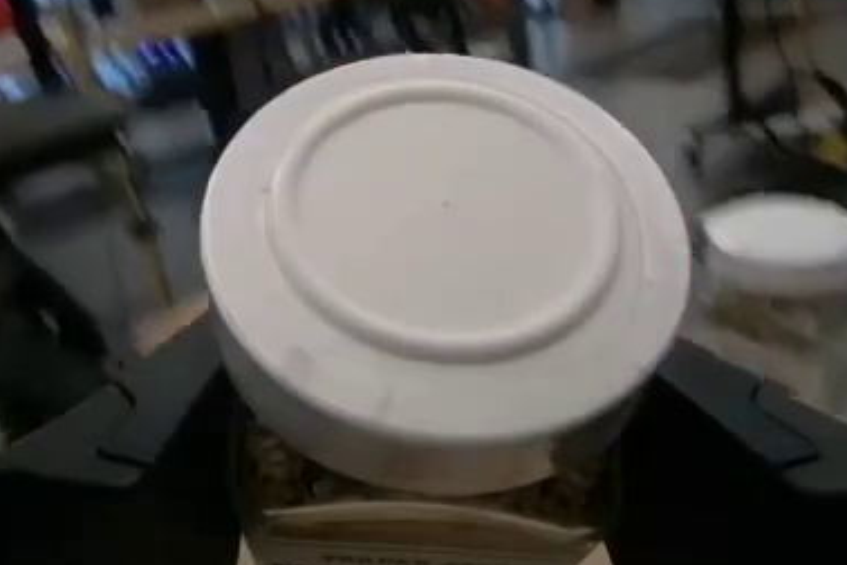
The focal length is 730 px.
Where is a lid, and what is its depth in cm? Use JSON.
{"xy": [447, 234], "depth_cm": 7.0}
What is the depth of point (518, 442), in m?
0.062
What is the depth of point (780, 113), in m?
2.679
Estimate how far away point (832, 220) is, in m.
0.241
